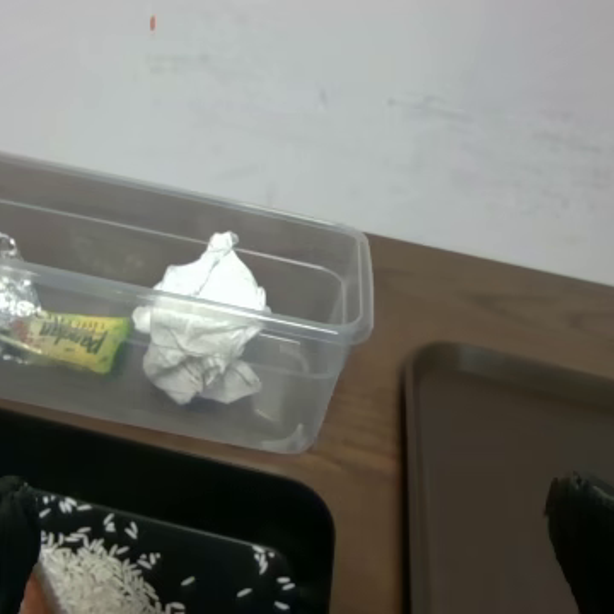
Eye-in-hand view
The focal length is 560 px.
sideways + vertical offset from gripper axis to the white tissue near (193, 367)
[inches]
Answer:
It's 1.9 in to the left and 3.2 in down in the gripper's frame.
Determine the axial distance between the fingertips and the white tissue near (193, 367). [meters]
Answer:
0.173 m forward.
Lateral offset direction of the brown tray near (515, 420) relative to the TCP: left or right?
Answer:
That's right.
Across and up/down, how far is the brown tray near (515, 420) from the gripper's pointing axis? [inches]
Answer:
To center the brown tray near (515, 420) on the tool axis, the gripper moves 6.2 in to the right and 6.6 in down.
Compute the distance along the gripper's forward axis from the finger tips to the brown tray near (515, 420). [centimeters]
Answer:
Approx. 24.2 cm.
